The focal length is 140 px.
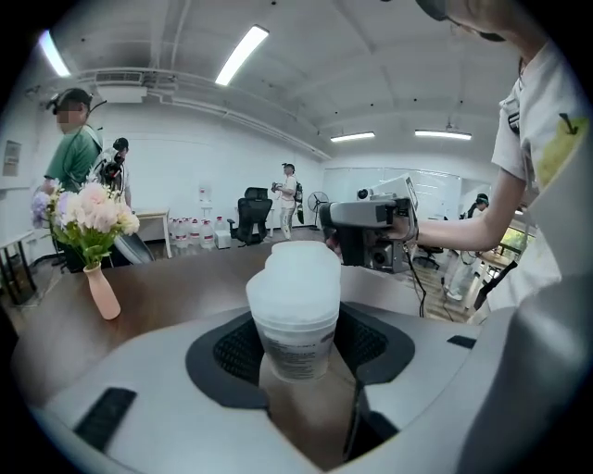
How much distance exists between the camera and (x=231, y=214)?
2988 mm

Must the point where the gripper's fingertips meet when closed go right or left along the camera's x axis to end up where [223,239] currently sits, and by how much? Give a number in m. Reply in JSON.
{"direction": "left", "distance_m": 1.306}

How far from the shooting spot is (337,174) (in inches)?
176.33

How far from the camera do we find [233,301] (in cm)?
32.7

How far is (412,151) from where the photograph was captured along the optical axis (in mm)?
2809

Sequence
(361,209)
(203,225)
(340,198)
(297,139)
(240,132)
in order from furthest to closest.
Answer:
(340,198), (297,139), (240,132), (203,225), (361,209)

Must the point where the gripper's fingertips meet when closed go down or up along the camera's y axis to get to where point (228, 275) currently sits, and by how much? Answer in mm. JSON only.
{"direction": "down", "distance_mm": 82}

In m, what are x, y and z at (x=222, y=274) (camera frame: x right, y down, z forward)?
(-0.253, 0.133, 0.434)

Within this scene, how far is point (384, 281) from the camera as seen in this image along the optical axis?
1.612 feet

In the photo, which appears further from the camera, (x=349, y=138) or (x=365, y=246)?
(x=349, y=138)

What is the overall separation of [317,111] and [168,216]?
430.9 cm

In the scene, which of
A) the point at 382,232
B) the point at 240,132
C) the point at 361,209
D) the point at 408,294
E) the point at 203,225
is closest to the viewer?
the point at 361,209

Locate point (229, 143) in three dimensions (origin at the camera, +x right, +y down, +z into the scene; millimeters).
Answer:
(-1497, -2042, 2579)

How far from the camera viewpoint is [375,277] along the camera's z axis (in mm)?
522

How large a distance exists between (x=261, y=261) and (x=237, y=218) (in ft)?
9.443

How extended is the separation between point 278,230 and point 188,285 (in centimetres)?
381.3

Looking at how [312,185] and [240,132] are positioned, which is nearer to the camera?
[240,132]

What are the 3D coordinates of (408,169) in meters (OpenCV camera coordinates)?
(2.993, -1.777, 2.998)

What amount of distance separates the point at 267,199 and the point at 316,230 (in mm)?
3062

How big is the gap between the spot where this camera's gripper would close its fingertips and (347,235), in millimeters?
101

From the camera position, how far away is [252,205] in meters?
1.749

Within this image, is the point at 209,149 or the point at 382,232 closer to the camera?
the point at 382,232

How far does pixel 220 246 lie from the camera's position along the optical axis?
7.540 ft

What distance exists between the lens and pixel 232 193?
2.917 m

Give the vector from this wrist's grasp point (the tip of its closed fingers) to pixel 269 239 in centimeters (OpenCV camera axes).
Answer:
(-65.6, 3.6, 306.9)

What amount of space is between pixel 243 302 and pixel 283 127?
166.64 inches

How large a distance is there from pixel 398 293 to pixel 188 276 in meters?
0.727
